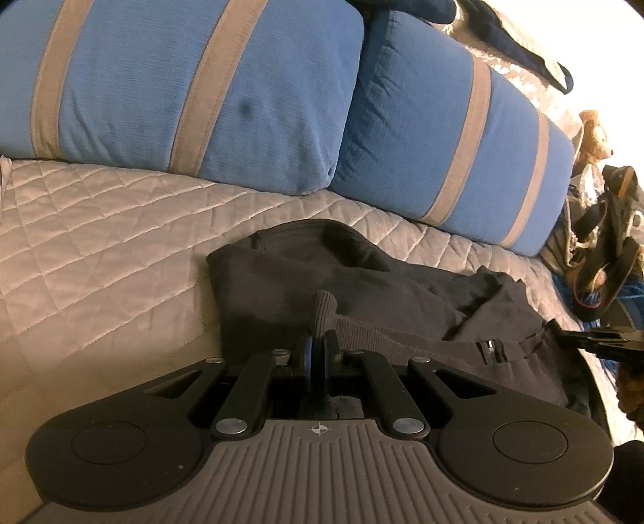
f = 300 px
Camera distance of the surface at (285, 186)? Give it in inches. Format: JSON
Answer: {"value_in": 14.8}
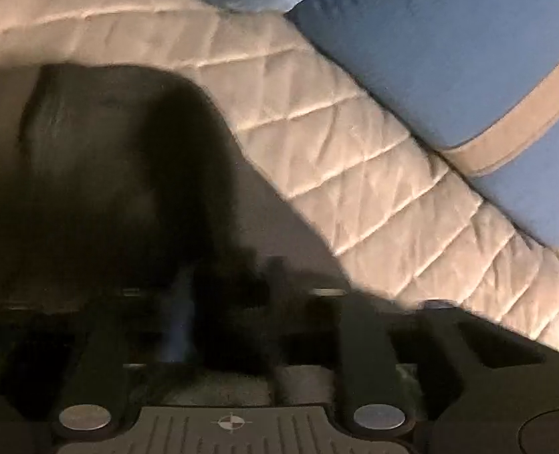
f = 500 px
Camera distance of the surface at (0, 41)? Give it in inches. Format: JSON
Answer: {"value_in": 6.9}
